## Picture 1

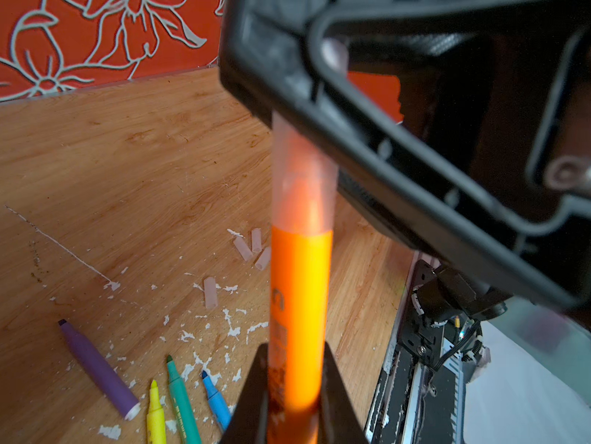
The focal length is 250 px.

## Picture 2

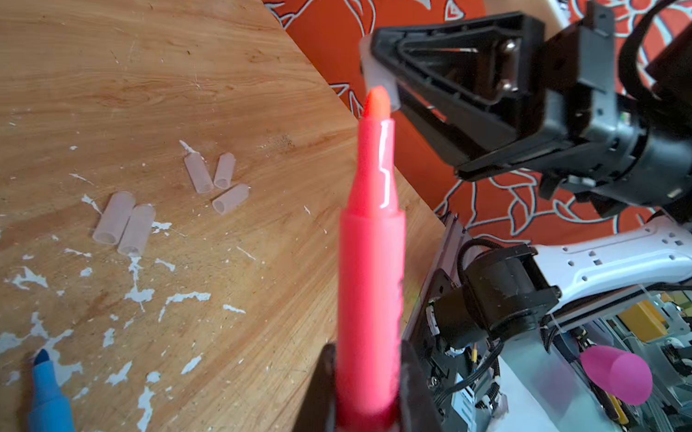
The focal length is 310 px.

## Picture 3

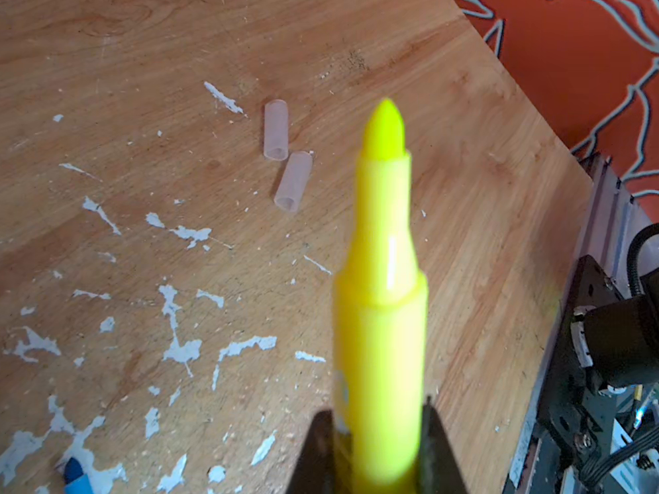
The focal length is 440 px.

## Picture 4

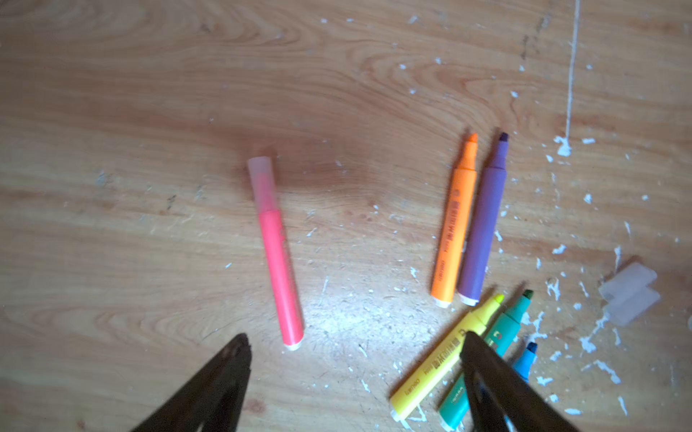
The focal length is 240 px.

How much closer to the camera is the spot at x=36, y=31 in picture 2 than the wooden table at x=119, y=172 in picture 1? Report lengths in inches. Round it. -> 5 in
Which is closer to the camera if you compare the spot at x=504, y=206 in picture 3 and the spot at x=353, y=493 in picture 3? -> The spot at x=353, y=493 in picture 3
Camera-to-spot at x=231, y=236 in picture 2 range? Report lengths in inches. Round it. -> 12 in
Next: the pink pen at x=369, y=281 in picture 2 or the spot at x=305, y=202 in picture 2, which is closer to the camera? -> The pink pen at x=369, y=281 in picture 2
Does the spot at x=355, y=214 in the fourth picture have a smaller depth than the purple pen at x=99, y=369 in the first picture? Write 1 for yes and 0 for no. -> 1
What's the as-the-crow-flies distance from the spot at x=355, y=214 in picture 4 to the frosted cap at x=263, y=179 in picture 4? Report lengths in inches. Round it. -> 3 in
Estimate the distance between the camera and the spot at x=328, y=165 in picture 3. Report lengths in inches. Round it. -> 12 in
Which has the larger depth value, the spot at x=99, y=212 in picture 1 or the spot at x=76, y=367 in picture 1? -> The spot at x=99, y=212 in picture 1
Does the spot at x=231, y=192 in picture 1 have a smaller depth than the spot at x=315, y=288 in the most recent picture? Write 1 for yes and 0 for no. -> 0
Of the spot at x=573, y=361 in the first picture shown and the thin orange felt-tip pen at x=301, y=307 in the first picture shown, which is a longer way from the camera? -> The spot at x=573, y=361 in the first picture shown
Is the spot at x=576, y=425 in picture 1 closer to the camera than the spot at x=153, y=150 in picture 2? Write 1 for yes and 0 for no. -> 0
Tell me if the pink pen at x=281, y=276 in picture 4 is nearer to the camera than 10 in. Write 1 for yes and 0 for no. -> 1
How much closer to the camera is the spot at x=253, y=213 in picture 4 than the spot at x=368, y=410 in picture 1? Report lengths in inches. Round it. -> 6 in
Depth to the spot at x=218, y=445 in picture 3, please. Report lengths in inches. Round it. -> 9 in
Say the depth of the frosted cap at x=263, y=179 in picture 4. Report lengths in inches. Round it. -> 7 in
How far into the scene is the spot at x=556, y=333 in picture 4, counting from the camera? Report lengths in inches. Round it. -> 8 in
